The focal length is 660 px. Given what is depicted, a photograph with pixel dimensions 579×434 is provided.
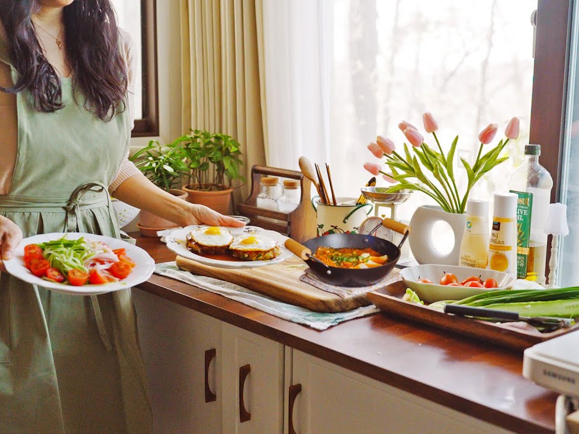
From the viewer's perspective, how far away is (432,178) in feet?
7.75

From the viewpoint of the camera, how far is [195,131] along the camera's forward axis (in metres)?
2.40

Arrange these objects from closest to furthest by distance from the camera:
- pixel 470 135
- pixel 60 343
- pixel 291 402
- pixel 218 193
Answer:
pixel 291 402 → pixel 60 343 → pixel 470 135 → pixel 218 193

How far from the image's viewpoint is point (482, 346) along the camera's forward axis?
1.27 meters

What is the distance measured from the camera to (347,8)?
218 cm

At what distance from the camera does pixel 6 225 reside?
4.63ft

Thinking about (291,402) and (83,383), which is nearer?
(291,402)

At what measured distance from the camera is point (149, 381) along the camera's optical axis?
1.87 meters

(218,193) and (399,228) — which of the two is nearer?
(399,228)

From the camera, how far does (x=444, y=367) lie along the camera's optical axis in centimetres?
117

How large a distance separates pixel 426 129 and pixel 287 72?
0.71 m

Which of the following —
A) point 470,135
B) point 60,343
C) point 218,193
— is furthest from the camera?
point 218,193

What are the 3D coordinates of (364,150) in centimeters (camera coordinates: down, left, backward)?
(-22, -25, -222)

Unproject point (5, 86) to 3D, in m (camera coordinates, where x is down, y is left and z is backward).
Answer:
(-0.30, 0.65, -1.49)

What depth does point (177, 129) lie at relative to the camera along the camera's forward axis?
2763mm

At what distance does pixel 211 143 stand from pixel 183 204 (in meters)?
0.65

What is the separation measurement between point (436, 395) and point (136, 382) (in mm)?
888

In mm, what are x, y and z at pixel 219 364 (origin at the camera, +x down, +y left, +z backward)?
(352, 167, -1573)

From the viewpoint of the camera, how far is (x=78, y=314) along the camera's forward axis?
5.36ft

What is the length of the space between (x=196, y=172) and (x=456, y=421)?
5.37 ft

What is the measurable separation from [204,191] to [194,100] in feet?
1.58

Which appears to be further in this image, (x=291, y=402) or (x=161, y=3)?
(x=161, y=3)

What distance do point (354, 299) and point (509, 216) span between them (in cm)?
41
